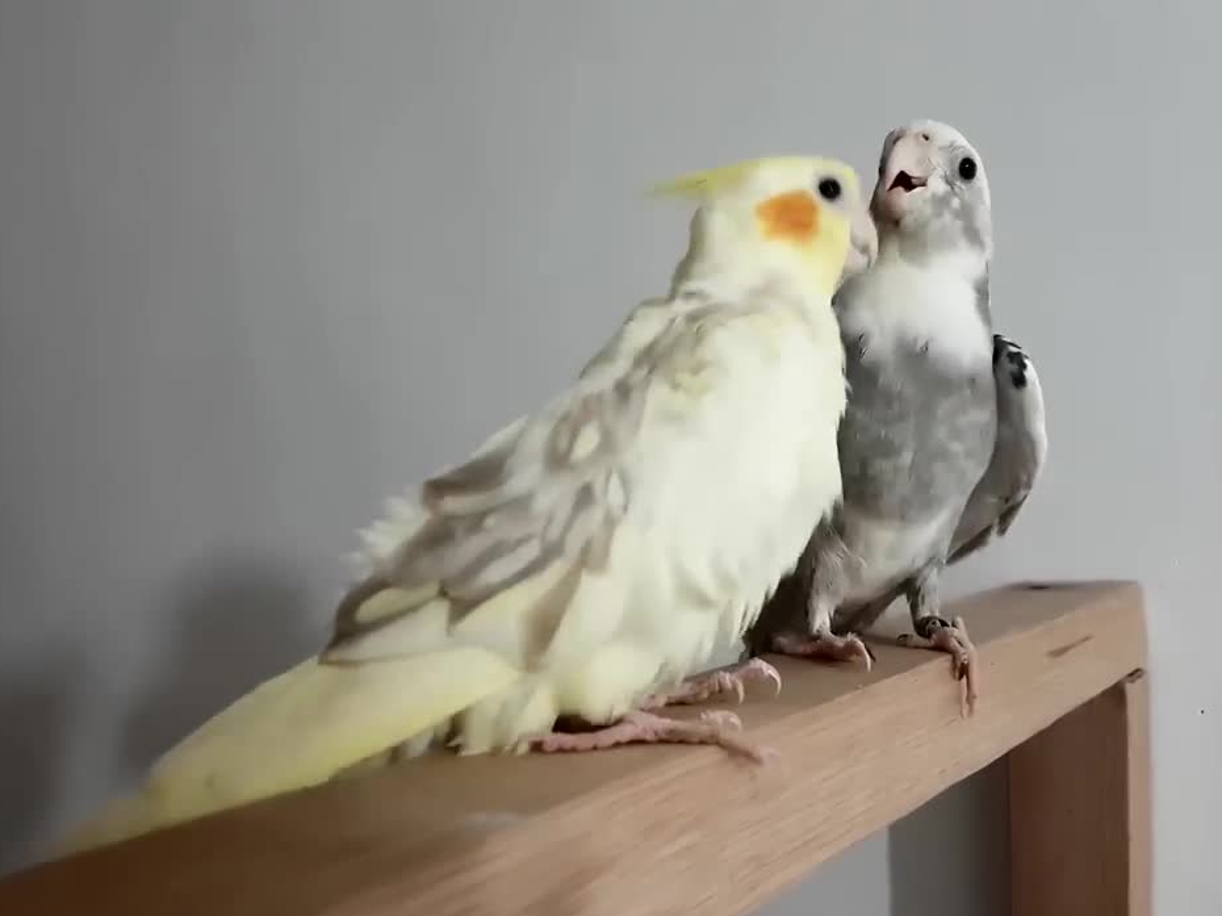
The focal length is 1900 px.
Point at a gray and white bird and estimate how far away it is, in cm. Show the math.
Pixel: (915, 418)
Opposite edges: (869, 660), (959, 136)
Size in pixels = sqrt((959 - 869)^2 + (660 - 136)^2) = 532 px
Real size: about 16.0 cm
Distance from the camera = focal length * real size / size in pixels = 1900 * 16.0 / 532 = 57.1 cm
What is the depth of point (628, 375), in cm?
44.7
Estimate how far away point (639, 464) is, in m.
0.426
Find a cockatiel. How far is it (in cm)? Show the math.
Pixel: (585, 527)
Opposite edges: (74, 844), (874, 245)
Size in pixels = sqrt((874 - 74)^2 + (844 - 245)^2) = 999 px
Real size: about 22.5 cm
Distance from the camera = focal length * real size / size in pixels = 1900 * 22.5 / 999 = 42.8 cm
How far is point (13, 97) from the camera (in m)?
0.771
